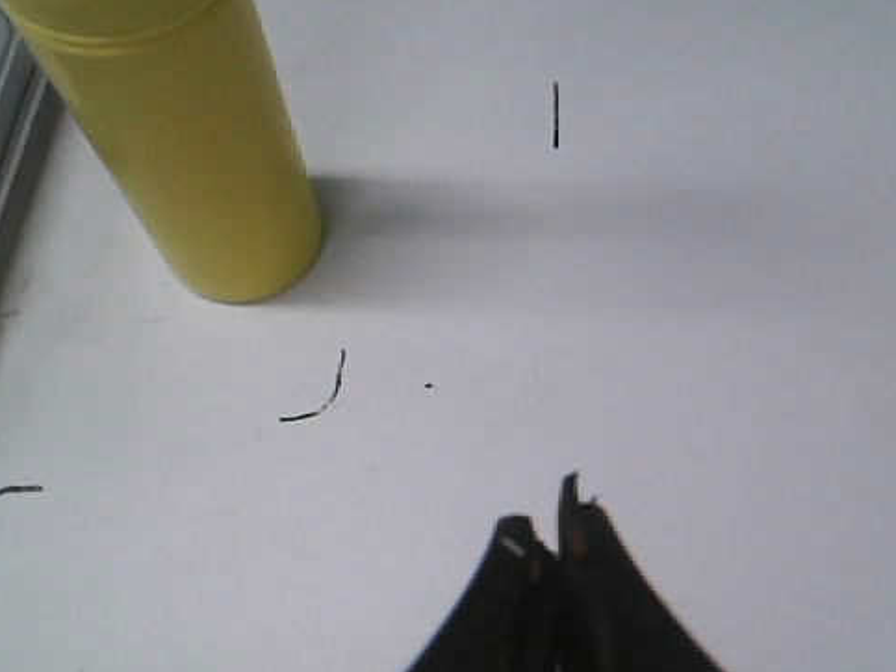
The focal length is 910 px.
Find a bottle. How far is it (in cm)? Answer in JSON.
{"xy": [128, 0], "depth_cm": 23.1}
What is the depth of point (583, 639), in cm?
8.7
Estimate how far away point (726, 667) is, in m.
0.304
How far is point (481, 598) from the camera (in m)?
0.090
